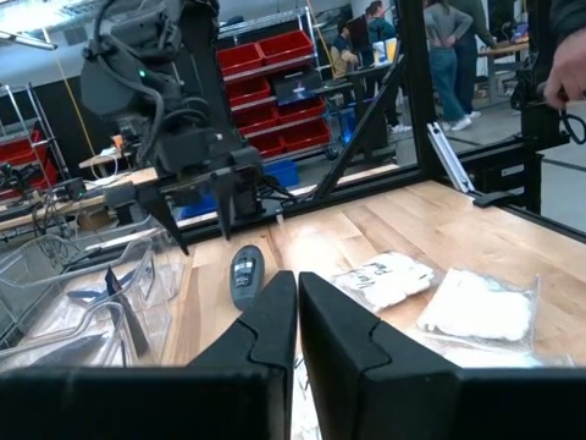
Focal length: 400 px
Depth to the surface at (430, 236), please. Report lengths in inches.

It's roughly 22.2 inches from the lens.

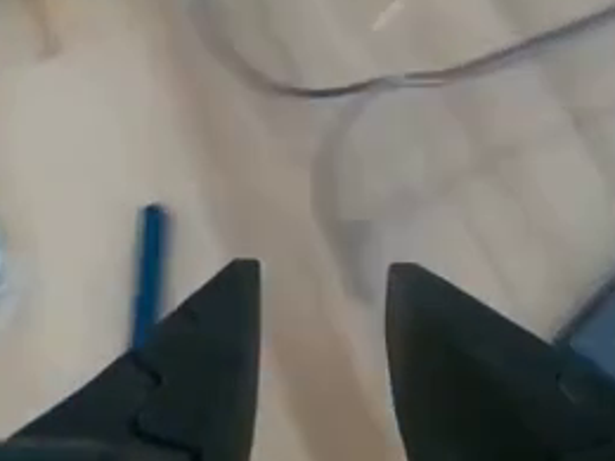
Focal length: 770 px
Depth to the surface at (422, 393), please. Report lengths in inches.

It's roughly 3.6 inches from the lens.

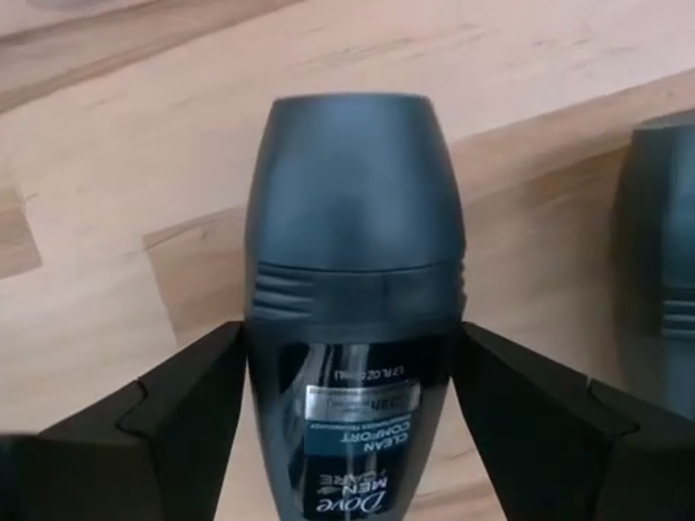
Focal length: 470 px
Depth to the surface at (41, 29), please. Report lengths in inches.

It's roughly 4.4 inches from the lens.

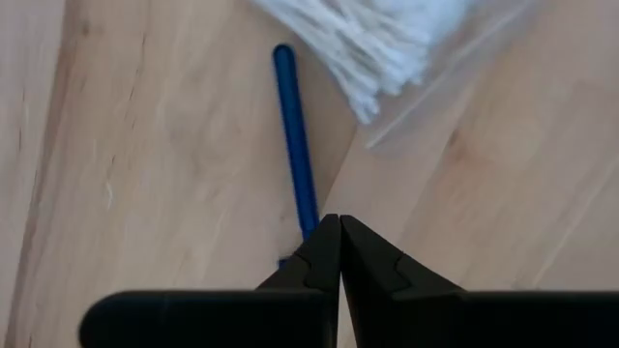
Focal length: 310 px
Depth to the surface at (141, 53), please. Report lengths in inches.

It's roughly 5.5 inches from the lens.

